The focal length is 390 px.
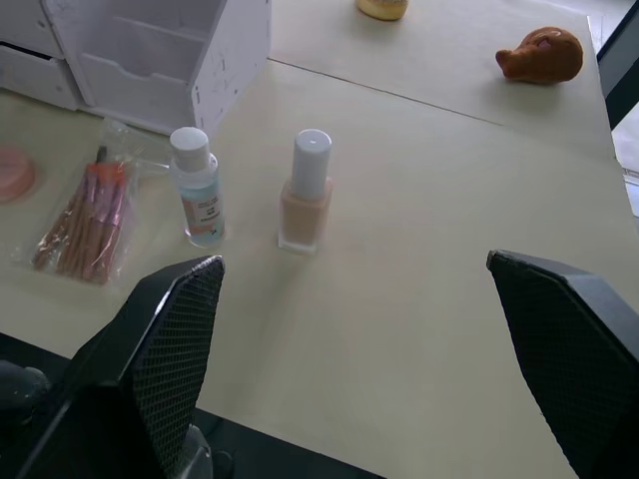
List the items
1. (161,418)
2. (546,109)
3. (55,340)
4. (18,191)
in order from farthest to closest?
(546,109) → (18,191) → (55,340) → (161,418)

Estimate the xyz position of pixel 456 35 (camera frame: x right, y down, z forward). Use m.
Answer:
(0.207, -0.297, 0.579)

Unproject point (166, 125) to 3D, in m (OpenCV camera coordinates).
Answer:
(-0.141, -0.101, 0.361)

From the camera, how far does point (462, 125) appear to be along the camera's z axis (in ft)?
1.499

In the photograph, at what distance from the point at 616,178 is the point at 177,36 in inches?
18.89

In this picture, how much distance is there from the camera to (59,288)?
28.1 centimetres

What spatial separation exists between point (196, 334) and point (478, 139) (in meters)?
0.440

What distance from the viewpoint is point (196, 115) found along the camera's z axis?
349mm

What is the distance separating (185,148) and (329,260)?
0.144m

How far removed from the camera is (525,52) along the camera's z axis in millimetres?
490

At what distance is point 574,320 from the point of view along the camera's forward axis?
0.068 metres

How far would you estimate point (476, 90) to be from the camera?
0.502m

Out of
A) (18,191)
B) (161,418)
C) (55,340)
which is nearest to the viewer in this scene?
(161,418)

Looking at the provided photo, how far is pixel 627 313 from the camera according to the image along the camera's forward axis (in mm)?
65

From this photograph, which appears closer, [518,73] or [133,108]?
[133,108]

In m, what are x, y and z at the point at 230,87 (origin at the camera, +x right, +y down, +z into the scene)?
(-0.090, -0.151, 0.400)

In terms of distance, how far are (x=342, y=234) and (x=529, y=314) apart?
262mm

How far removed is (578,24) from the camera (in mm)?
645

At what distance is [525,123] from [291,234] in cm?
34.6

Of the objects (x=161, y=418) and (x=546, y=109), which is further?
(x=546, y=109)

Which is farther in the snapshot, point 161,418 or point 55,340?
point 55,340

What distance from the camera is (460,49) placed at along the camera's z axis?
0.558 metres

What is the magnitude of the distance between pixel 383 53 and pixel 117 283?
1.439 feet
